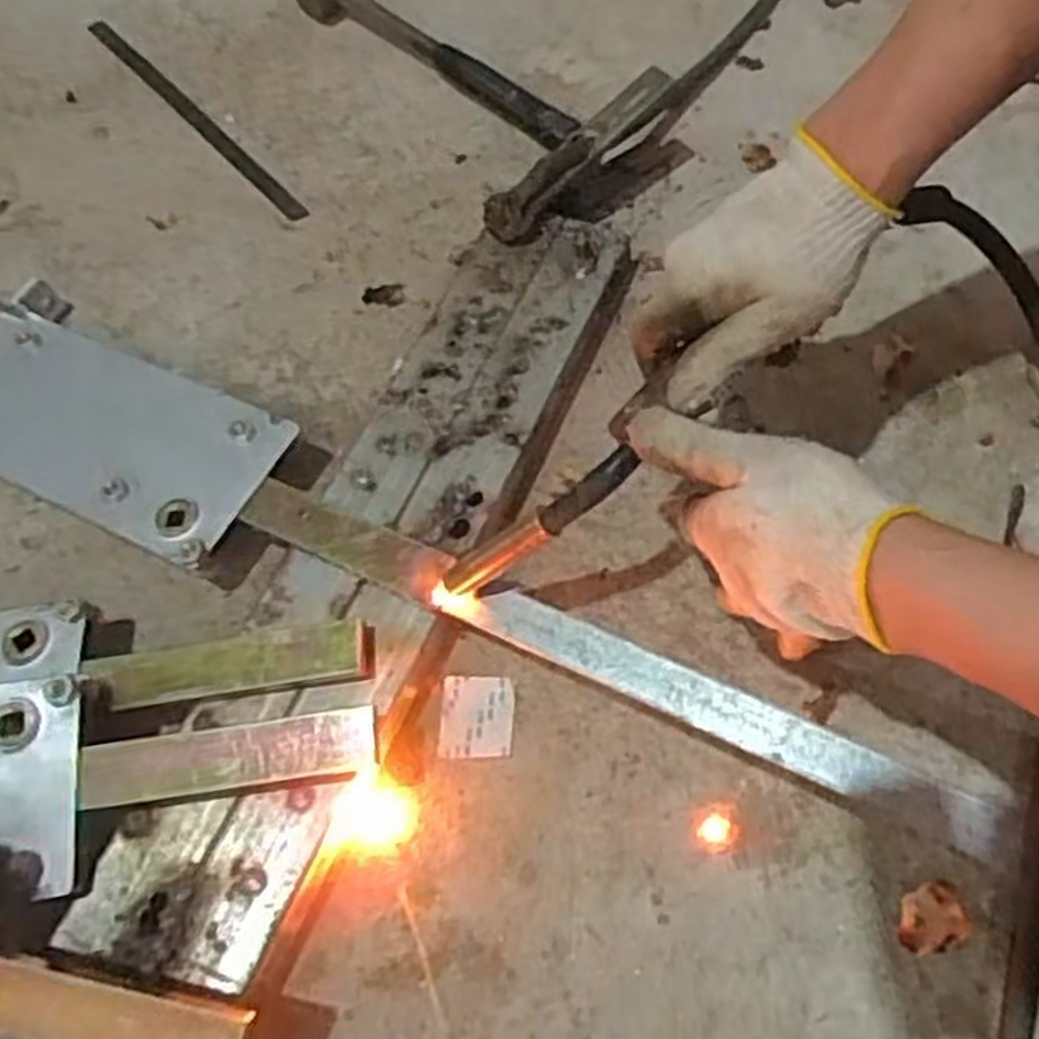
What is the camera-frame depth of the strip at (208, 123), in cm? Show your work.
Edge pixels: (94, 22), (303, 219)
Physical size across the line of sight ≈ 22.9 cm
Apparent size = sqrt((303 - 94)^2 + (219 - 22)^2) = 287 px
Focal length ≈ 950 px
Depth = focal length * physical size / apparent size = 950 * 22.9 / 287 = 75.8 cm
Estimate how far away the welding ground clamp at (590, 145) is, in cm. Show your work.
Edge pixels: (490, 235), (665, 71)
Physical size across the line of sight ≈ 17.3 cm
Apparent size = sqrt((665 - 490)^2 + (235 - 71)^2) = 240 px
Depth = focal length * physical size / apparent size = 950 * 17.3 / 240 = 68.5 cm
